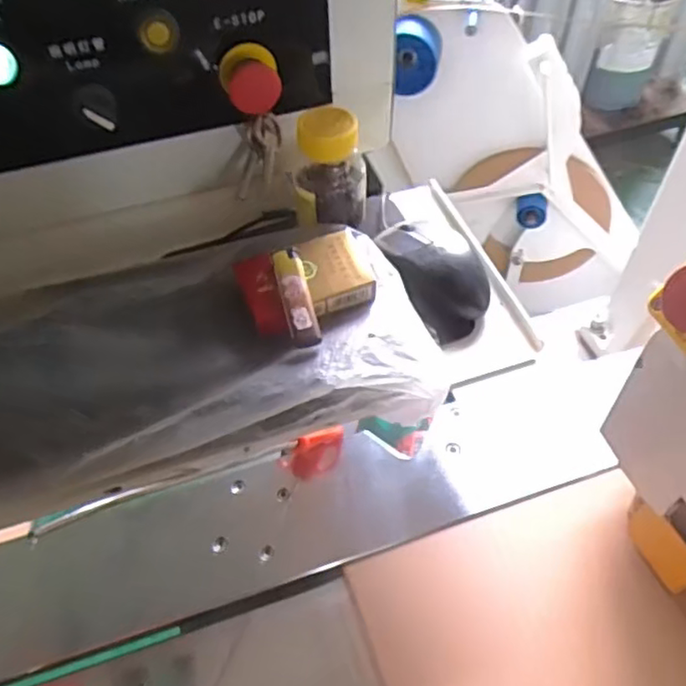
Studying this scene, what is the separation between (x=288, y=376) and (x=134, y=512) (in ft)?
0.735

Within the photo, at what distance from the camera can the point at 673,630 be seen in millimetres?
487

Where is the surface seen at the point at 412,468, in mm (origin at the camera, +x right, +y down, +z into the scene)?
(63, 114, 583)

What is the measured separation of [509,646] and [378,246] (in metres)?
0.324

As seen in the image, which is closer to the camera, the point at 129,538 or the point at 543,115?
the point at 129,538

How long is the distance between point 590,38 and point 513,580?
2.130 m

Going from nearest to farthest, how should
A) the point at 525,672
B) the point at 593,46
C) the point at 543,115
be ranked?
the point at 525,672
the point at 543,115
the point at 593,46

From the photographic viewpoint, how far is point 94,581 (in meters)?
0.538

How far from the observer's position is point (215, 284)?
49.5cm

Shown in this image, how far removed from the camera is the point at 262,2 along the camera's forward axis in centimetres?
56.5

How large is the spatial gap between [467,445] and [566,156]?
70.4 cm

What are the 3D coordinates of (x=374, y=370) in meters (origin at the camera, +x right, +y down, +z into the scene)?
(0.021, 0.018, 0.427)

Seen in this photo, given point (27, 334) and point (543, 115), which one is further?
point (543, 115)

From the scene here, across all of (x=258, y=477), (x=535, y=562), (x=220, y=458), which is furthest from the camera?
(x=258, y=477)

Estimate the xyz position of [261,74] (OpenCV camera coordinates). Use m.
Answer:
(-0.063, -0.208, 0.500)

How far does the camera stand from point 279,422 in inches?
17.08

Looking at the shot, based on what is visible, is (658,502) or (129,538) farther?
(129,538)

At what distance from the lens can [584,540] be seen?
0.532 meters

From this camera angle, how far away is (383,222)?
0.573 metres

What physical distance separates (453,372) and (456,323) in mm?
49

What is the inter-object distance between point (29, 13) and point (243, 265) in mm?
225

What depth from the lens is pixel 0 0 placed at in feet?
1.406

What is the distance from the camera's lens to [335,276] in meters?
0.467
